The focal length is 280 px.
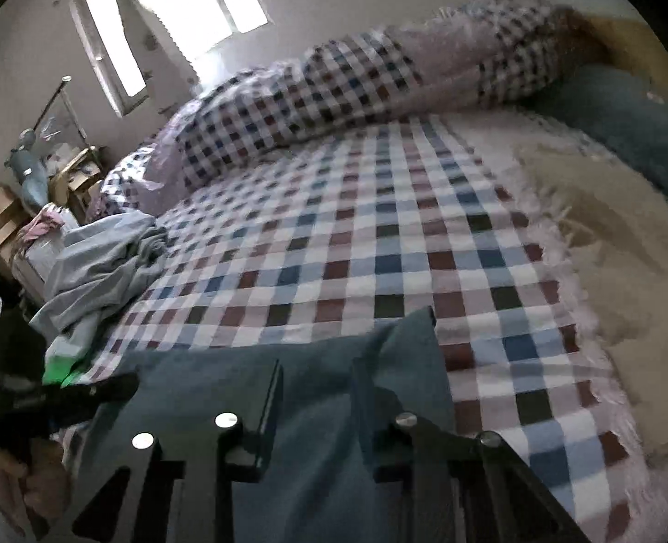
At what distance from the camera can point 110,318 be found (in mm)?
348

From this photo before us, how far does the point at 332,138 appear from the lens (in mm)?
590

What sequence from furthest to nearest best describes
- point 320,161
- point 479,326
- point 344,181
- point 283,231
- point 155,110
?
point 155,110 > point 320,161 > point 344,181 > point 283,231 > point 479,326

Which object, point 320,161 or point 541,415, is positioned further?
point 320,161

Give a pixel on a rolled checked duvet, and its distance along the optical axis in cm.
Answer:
(368, 89), 55.5 cm

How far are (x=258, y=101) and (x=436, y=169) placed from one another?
1.573 feet

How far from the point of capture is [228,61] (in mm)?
904

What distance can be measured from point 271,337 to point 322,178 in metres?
0.29

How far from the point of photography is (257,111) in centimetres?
60.5

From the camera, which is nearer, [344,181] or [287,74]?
[344,181]

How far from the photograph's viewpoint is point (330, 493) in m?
0.11

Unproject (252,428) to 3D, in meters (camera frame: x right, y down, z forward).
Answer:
(-0.023, 0.044, 0.069)

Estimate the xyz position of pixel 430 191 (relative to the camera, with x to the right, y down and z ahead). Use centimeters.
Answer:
(12.0, -10.0, 32.9)

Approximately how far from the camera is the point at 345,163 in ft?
1.50

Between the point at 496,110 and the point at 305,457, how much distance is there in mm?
796

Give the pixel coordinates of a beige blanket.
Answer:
(598,232)

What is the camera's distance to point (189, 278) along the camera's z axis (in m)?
0.35

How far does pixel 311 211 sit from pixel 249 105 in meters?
0.45

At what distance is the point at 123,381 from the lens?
170 mm
